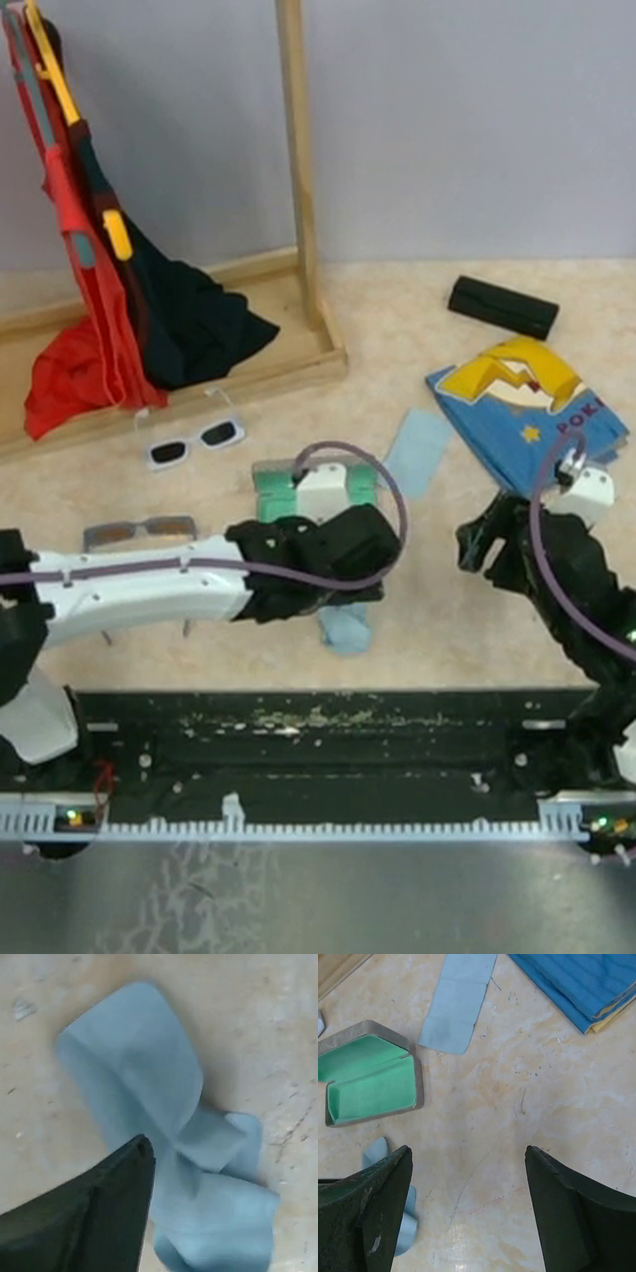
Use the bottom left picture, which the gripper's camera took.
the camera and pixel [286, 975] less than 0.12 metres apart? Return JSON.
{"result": false}
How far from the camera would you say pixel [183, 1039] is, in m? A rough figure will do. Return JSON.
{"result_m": 0.19}
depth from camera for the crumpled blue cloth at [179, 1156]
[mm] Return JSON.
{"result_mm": 190}
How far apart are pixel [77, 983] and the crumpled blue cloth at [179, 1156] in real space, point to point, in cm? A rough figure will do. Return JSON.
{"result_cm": 8}
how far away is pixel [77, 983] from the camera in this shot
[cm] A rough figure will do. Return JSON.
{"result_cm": 19}
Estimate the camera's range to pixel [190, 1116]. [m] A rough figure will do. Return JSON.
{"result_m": 0.19}
